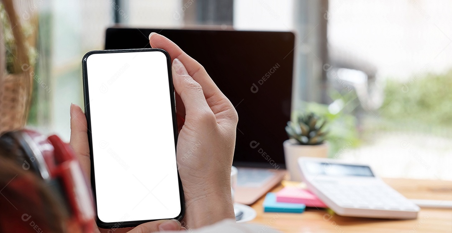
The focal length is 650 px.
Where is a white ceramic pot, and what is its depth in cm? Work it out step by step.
Location: (299, 152)
Edges: (286, 163), (327, 143)
Apparent size = sqrt((327 - 286)^2 + (163 - 143)^2) = 46 px
Actual size ≈ 7.0 cm
Depth = focal length * actual size / apparent size = 650 * 7.0 / 46 = 98.9 cm
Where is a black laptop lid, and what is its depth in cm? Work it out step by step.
Location: (238, 80)
Edges: (111, 28), (287, 136)
Apparent size = sqrt((287 - 111)^2 + (136 - 28)^2) = 206 px
Actual size ≈ 30.1 cm
Depth = focal length * actual size / apparent size = 650 * 30.1 / 206 = 95.0 cm
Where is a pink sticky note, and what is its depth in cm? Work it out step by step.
Location: (299, 197)
Edges: (276, 193), (327, 206)
Apparent size = sqrt((327 - 276)^2 + (206 - 193)^2) = 53 px
Actual size ≈ 7.1 cm
Depth = focal length * actual size / apparent size = 650 * 7.1 / 53 = 87.1 cm
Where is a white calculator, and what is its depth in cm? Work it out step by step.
Location: (354, 189)
Edges: (298, 164), (417, 216)
Apparent size = sqrt((417 - 298)^2 + (216 - 164)^2) = 130 px
Actual size ≈ 17.3 cm
Depth = focal length * actual size / apparent size = 650 * 17.3 / 130 = 86.5 cm
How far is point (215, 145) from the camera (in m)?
0.738
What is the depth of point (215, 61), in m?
0.943
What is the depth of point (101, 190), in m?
0.705
